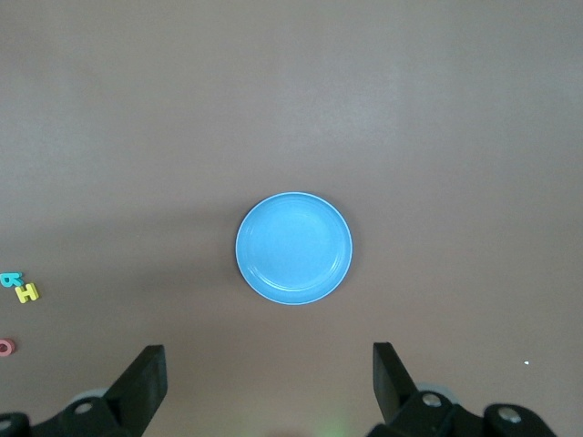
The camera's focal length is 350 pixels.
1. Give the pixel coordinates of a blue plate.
[293, 247]
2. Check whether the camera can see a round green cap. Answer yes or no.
no
